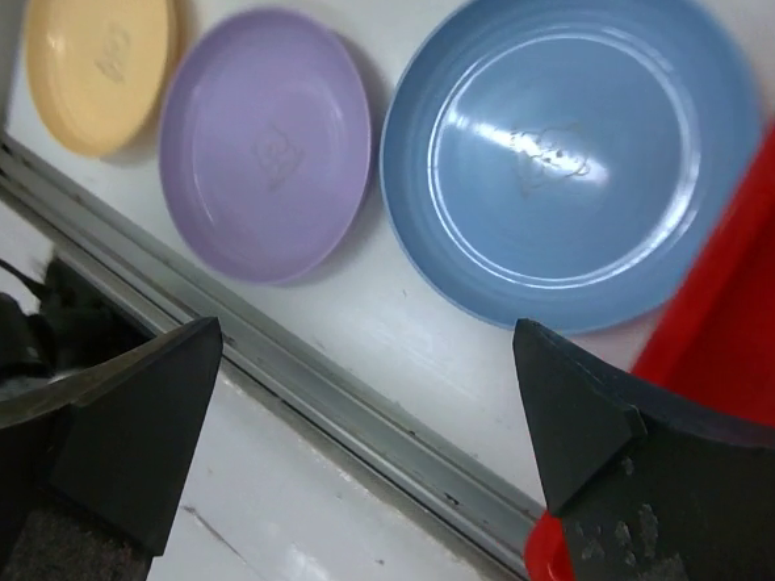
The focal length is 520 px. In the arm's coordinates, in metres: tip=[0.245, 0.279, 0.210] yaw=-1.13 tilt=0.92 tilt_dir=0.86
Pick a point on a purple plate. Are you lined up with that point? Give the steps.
Purple plate: at (265, 124)
Spot straight below the gripper: (524, 281)
Offset right in the picture ≈ -0.196 m
Offset up in the picture ≈ 0.112 m
Picture right, in the arm's axes = (cos(yaw), sin(yaw)) = (cos(-1.13), sin(-1.13)) = (0.427, -0.904)
Picture up, in the arm's axes = (-sin(yaw), cos(yaw)) = (0.904, 0.427)
Move = offset right × picture right + offset up × picture up = -0.196 × (0.427, -0.904) + 0.112 × (0.904, 0.427) = (0.018, 0.225) m
Target = tip + move = (0.245, 0.279) + (0.018, 0.225) = (0.263, 0.504) m
Distance to move = √(0.018² + 0.225²) = 0.226 m
Lined up (within 0.02 m)? 0.226 ≥ 0.02, so no
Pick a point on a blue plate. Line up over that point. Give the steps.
Blue plate: at (570, 139)
Spot straight below the gripper: (524, 281)
Offset right in the picture ≈ 0.025 m
Offset up in the picture ≈ 0.082 m
Picture right, in the arm's axes = (cos(yaw), sin(yaw)) = (cos(-1.13), sin(-1.13)) = (0.427, -0.904)
Picture up, in the arm's axes = (-sin(yaw), cos(yaw)) = (0.904, 0.427)
Move = offset right × picture right + offset up × picture up = 0.025 × (0.427, -0.904) + 0.082 × (0.904, 0.427) = (0.085, 0.012) m
Target = tip + move = (0.245, 0.279) + (0.085, 0.012) = (0.330, 0.291) m
Distance to move = √(0.085² + 0.012²) = 0.086 m
Lined up already (within 0.02 m)? 0.086 ≥ 0.02, so no
